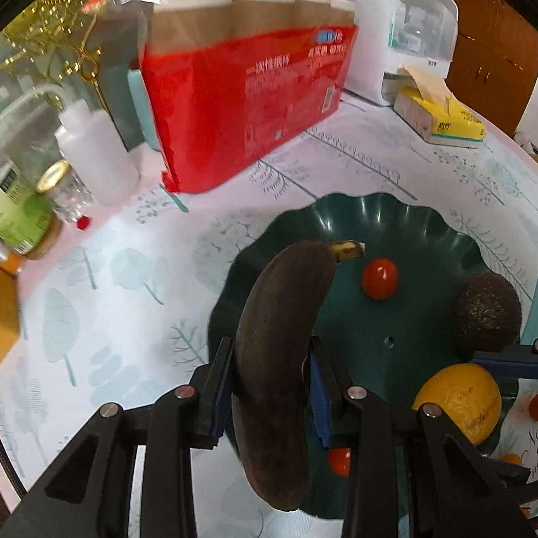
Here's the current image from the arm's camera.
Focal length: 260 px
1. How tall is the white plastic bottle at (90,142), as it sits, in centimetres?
Roughly 11.5 centimeters.
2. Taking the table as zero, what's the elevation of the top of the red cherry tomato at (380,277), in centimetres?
Roughly 3.2 centimeters.
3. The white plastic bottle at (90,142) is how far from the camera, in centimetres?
Roughly 17.8 centimeters.
